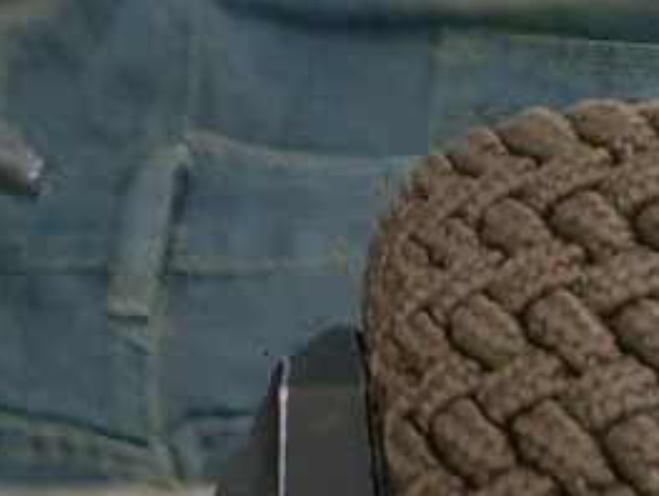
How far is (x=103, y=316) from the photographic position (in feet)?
0.916

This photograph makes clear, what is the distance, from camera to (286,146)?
0.309 m

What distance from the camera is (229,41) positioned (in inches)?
13.30

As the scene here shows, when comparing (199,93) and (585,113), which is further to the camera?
(199,93)

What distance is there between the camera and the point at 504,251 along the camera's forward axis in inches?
2.88

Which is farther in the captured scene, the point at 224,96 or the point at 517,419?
the point at 224,96

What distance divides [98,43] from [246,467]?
29.9 centimetres

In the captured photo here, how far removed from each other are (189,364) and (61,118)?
0.109 m

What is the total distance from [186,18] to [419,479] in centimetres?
30.2

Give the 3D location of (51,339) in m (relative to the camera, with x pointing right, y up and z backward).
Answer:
(-0.079, -0.026, -0.279)

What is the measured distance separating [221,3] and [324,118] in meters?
0.066

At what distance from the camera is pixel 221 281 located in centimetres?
28.0

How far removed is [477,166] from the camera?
8.0cm

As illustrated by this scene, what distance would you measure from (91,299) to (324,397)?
0.712 feet

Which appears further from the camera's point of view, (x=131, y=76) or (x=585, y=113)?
(x=131, y=76)

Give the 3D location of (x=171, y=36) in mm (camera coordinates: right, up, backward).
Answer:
(-54, 72, -343)

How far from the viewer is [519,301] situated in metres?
0.069

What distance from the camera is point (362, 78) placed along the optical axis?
0.323 meters

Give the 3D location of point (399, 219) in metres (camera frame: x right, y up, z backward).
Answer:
(0.006, 0.002, -0.085)

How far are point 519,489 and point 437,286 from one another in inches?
0.71

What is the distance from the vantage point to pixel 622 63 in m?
0.318
